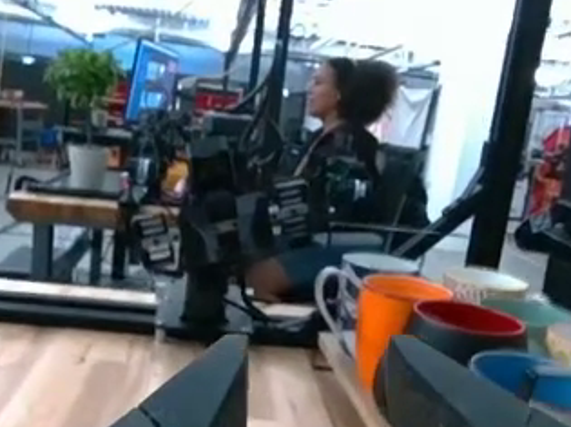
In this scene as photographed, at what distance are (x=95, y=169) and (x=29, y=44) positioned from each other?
11.660 feet

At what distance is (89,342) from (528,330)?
19.29 inches

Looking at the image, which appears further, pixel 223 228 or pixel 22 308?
pixel 22 308

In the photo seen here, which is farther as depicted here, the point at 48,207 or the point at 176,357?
the point at 48,207

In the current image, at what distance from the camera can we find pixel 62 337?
2.309ft

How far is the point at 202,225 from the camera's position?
0.59 metres

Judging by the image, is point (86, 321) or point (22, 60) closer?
point (86, 321)

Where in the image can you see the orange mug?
[403,321]

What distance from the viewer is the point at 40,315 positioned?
0.74 meters

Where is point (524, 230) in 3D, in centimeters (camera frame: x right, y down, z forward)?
(43.0, 3.2, 106.7)

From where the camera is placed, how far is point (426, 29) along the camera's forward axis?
4.80 meters

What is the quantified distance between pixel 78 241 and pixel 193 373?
2017 mm

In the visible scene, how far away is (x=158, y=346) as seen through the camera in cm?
71.7

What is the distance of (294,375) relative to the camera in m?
0.68

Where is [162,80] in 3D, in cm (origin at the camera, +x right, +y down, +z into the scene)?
(-69.6, -74.3, 335.2)

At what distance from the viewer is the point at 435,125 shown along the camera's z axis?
458.4 centimetres

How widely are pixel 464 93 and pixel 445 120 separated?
0.33m

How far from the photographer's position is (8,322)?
72.6 centimetres
